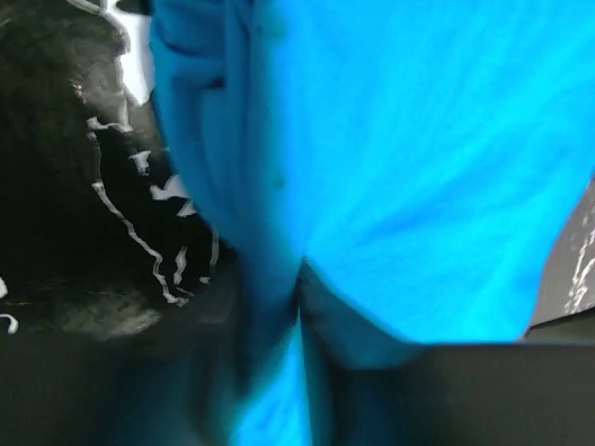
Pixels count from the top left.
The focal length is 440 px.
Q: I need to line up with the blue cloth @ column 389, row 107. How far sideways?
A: 0.042 m to the right
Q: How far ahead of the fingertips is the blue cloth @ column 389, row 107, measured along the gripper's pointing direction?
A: 0.044 m
